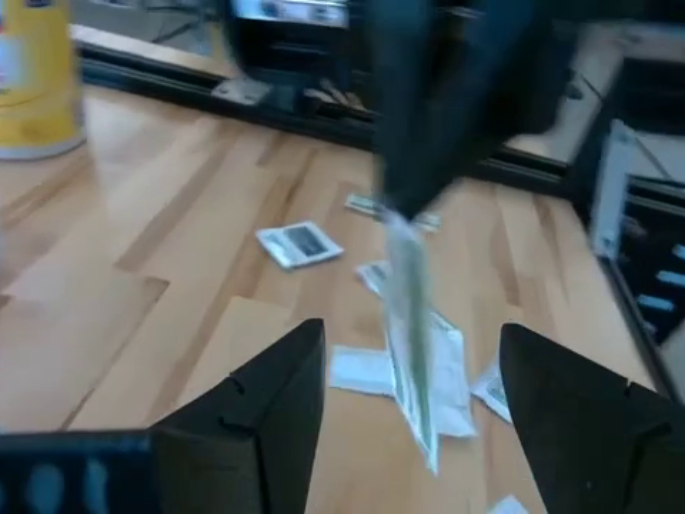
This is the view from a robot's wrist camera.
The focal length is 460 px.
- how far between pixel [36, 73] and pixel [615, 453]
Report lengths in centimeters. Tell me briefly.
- Straight-line distance, pixel [36, 73] to pixel [615, 453]: 45.7 centimeters.
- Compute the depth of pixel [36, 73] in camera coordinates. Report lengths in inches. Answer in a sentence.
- Along the camera's viewing axis, pixel [36, 73] is 15.0 inches out.
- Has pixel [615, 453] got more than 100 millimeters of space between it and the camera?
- no
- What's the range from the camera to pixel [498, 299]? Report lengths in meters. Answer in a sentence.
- Pixel [498, 299] has a depth from the camera of 0.375 meters.
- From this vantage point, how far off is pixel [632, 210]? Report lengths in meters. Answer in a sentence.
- Pixel [632, 210] sits 0.536 meters from the camera.
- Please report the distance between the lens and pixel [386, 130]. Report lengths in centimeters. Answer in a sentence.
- Seen from the camera, pixel [386, 130] lies at a depth of 11.5 centimeters.
